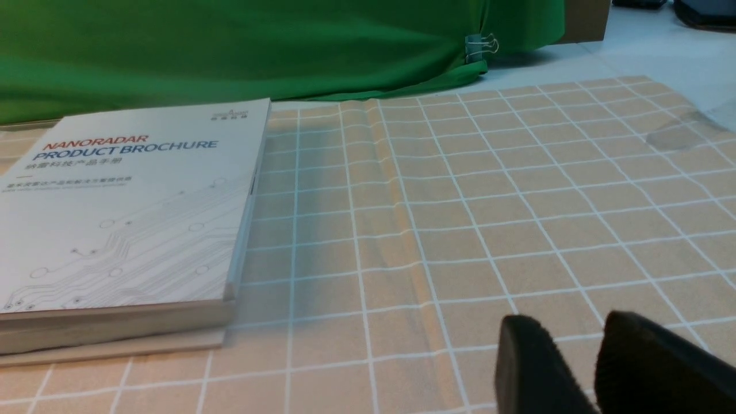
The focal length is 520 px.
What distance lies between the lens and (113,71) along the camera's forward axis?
0.520 m

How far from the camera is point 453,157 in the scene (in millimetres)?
428

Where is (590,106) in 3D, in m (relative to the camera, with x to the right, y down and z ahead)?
(0.190, -0.099, 0.471)

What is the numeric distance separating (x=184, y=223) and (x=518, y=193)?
0.760ft

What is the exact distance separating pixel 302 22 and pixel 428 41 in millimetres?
123

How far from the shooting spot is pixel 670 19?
1.958 ft

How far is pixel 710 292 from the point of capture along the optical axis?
0.295m

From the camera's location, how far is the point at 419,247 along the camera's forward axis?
34.7 centimetres

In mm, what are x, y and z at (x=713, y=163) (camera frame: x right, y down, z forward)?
(248, -39, 389)

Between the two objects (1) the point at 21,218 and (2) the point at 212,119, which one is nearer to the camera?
(1) the point at 21,218

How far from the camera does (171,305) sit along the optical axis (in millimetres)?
269

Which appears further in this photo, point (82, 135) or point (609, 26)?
point (609, 26)

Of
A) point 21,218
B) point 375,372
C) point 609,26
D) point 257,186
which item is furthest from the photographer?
point 609,26

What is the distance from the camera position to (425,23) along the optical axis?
1.645 feet

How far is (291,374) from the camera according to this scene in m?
0.277

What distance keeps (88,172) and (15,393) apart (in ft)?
0.550

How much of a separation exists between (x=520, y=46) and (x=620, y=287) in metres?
0.303

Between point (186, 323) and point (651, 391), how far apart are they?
24.9cm

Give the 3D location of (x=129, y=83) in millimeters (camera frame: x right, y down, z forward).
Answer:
(-248, -132, 521)

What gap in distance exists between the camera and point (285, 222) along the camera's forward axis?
0.381m

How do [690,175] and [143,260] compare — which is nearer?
[143,260]

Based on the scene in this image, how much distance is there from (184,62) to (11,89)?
0.169 metres

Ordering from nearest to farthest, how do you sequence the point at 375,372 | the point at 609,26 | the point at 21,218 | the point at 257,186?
the point at 375,372, the point at 21,218, the point at 257,186, the point at 609,26
